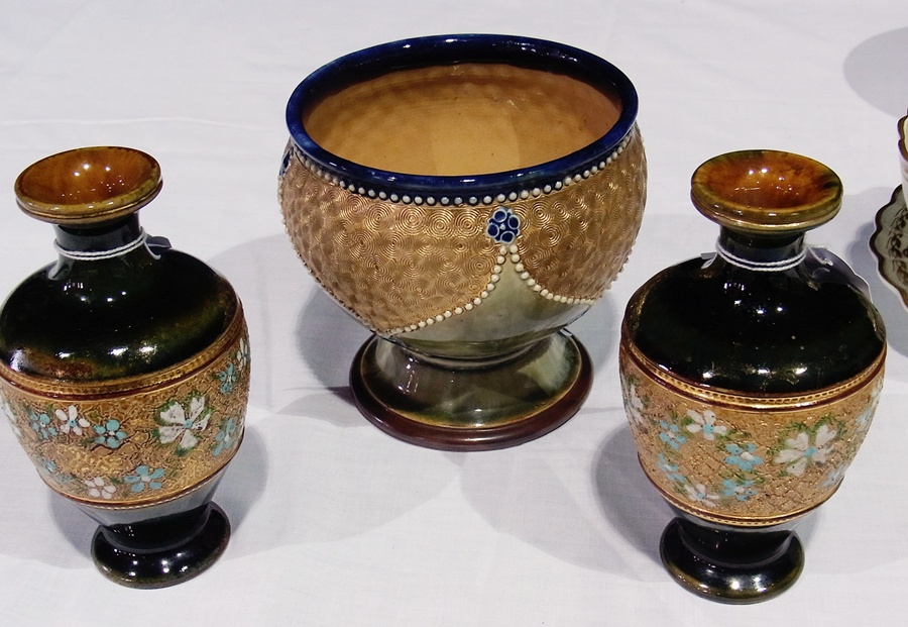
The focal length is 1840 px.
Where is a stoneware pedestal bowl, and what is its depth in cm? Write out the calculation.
Pixel: (464, 223)
Edges: (458, 35), (473, 447)
Size in pixels = √((473 - 458)² + (447 - 35)²) = 412 px
Physical size ≈ 20.6 cm
Distance from the camera = focal length × physical size / size in pixels = 1840 × 20.6 / 412 = 92.0 cm
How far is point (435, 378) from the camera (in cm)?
97.3
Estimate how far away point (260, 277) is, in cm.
111.3
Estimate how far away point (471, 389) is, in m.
0.967
